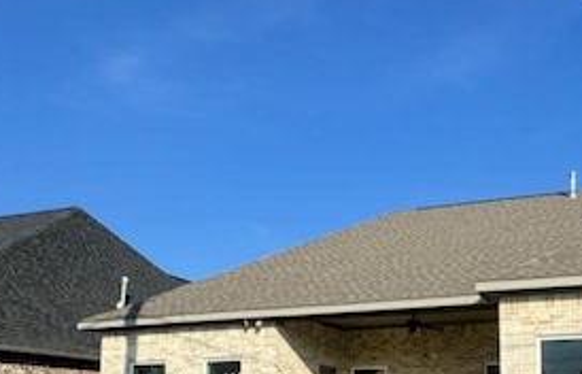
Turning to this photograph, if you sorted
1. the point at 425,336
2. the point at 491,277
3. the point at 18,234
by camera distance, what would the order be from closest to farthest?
the point at 491,277, the point at 425,336, the point at 18,234

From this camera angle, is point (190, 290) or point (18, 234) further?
point (18, 234)

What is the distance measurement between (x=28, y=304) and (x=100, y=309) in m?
2.76

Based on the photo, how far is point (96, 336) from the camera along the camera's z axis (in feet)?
72.7

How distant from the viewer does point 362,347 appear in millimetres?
17576

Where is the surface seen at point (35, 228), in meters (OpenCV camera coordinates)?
(-7.19, 1.22, 25.19)

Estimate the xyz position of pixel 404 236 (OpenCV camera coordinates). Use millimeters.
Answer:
(2478, 1093, 18469)

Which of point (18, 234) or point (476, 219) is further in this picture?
point (18, 234)

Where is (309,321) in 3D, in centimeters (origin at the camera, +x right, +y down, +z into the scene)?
(35, 254, 1601)

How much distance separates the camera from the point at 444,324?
1647cm

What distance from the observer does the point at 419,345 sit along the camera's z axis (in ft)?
55.4

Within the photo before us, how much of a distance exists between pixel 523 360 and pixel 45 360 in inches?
468

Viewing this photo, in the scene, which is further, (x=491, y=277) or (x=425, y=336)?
(x=425, y=336)

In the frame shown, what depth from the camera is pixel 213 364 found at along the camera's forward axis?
16.0 metres

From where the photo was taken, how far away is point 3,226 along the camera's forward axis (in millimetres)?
26419

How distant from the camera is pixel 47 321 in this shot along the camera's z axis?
20.9 meters

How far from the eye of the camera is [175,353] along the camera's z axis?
53.6 feet

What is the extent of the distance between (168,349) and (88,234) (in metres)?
10.8

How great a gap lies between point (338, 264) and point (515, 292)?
203 inches

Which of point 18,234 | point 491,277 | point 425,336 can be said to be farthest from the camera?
point 18,234

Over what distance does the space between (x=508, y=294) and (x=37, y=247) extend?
49.6 ft

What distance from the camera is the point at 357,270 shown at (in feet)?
53.9

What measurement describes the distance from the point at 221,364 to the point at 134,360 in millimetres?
1900
